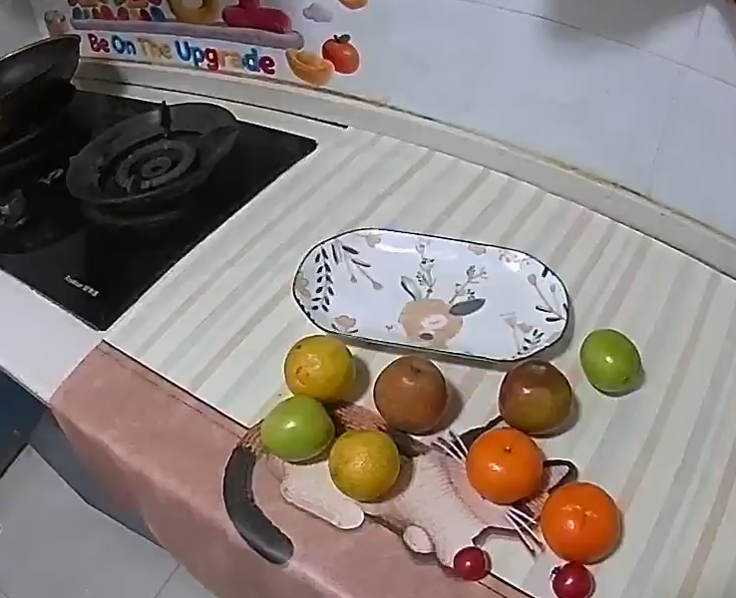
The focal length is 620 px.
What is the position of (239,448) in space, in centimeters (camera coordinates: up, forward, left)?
(-13.1, 52.7, 11.5)

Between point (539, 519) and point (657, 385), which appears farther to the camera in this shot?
point (657, 385)

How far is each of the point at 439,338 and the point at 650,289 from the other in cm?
26.0

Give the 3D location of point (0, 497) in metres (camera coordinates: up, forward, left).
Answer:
(-0.460, 1.332, 0.971)

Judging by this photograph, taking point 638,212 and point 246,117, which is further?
point 246,117

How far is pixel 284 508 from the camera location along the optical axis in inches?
19.09

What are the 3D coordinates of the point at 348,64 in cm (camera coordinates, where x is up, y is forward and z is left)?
(33.5, 82.2, 2.8)

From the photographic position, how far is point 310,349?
1.728 ft

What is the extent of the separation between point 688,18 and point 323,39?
482 millimetres

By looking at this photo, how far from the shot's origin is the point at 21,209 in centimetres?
78.7

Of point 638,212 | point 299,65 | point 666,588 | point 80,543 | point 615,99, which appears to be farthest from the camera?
point 80,543

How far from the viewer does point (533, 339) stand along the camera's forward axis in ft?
1.905

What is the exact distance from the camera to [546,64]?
65.8 centimetres

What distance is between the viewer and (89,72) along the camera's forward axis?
1.129 meters

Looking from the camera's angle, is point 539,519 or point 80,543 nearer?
point 539,519

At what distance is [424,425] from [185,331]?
27.8 cm

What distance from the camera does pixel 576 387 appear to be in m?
0.557

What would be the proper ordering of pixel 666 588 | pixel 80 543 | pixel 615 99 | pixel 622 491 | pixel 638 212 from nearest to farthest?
pixel 666 588 < pixel 622 491 < pixel 615 99 < pixel 638 212 < pixel 80 543

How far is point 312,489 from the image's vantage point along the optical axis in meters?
0.495

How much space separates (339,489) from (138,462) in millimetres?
198

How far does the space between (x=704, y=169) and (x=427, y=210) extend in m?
0.333

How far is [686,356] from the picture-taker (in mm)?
578

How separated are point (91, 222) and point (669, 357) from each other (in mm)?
727
